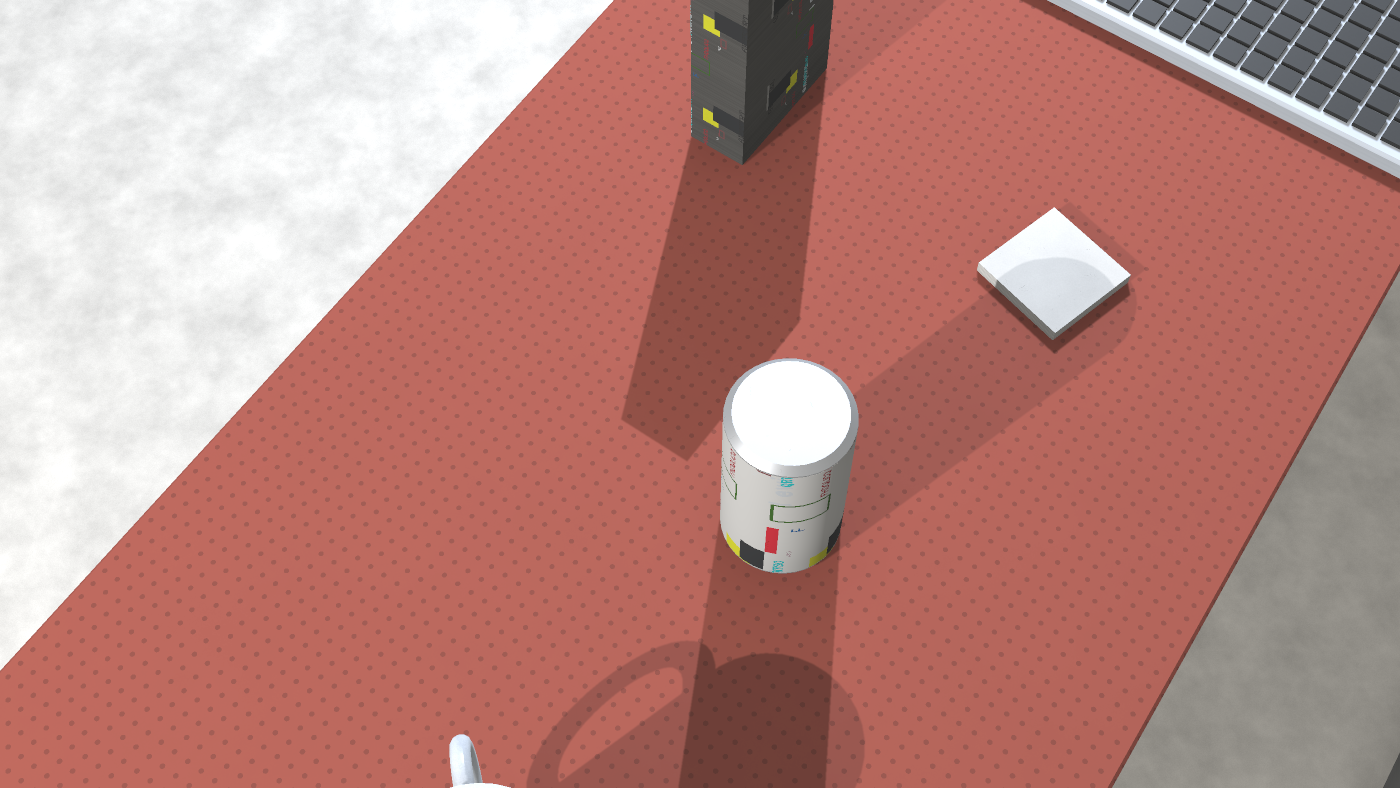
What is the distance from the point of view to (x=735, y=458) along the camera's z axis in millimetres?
831

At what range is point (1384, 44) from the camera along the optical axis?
108.3 cm

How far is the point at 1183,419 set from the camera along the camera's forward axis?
0.968m

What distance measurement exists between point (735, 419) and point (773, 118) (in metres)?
0.295

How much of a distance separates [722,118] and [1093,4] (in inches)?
10.41

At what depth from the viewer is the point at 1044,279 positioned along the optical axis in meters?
1.005

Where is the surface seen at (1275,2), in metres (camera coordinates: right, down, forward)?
(0.369, -0.251, 1.100)

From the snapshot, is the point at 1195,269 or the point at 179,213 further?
the point at 179,213

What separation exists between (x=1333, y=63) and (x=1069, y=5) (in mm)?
168

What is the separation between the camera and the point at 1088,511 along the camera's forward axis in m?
0.940

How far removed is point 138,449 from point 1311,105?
45.66 inches

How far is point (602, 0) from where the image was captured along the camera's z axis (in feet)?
6.554

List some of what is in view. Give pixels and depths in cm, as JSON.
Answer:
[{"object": "can", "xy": [786, 463], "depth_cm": 81.6}]

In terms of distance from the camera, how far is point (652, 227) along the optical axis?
1033 mm

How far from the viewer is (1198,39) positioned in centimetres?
108.4

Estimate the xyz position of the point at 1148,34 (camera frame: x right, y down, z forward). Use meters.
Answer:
(0.285, -0.229, 1.090)

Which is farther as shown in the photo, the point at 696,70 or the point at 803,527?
the point at 696,70

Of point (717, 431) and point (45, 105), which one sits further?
point (45, 105)
